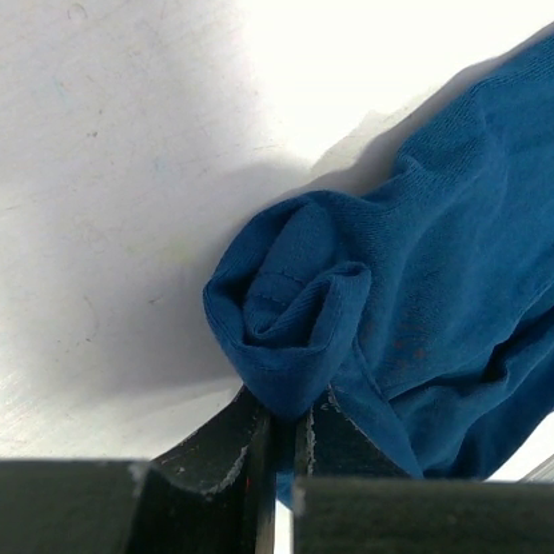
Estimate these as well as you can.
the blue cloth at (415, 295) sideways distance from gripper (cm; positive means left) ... -3
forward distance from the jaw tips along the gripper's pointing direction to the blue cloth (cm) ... 2
